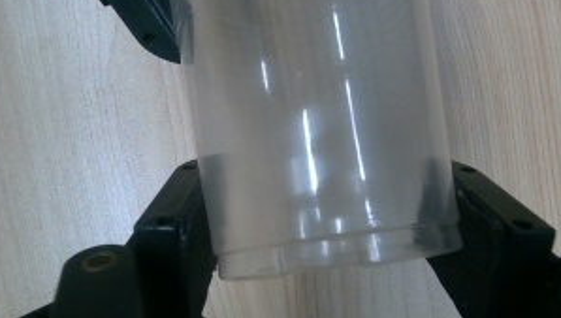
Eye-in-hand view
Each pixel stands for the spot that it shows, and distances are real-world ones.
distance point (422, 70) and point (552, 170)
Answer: approx 6.1 inches
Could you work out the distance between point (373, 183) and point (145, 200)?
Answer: That's roughly 5.0 inches.
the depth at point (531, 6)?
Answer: Estimated at 7.4 inches.
